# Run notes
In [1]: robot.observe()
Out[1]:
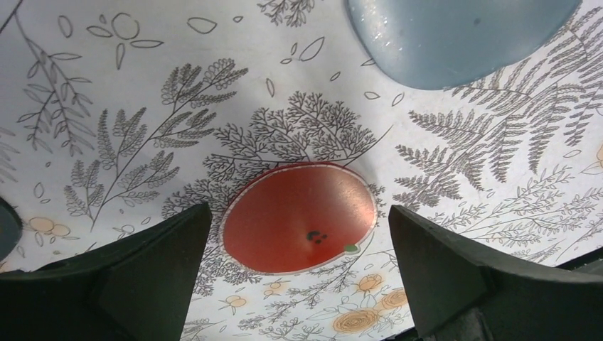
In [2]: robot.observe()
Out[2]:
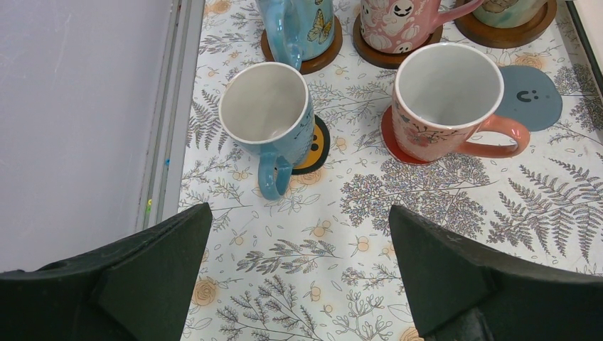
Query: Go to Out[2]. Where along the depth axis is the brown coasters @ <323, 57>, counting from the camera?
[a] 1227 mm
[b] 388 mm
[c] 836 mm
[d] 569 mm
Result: [b]
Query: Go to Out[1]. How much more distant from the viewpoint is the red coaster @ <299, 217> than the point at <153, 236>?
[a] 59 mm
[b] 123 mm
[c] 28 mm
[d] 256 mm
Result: [a]
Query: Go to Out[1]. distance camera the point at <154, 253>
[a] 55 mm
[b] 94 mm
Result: [b]
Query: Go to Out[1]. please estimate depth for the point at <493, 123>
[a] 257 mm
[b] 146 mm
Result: [b]
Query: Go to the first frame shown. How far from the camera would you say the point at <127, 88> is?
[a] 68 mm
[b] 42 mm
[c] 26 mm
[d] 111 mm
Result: [d]
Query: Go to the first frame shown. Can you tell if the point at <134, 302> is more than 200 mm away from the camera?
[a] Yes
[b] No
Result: [b]
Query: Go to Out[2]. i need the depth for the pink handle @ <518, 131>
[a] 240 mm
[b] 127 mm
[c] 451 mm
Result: [a]
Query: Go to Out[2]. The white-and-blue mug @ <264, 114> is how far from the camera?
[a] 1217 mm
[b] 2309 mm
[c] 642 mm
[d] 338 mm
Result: [d]
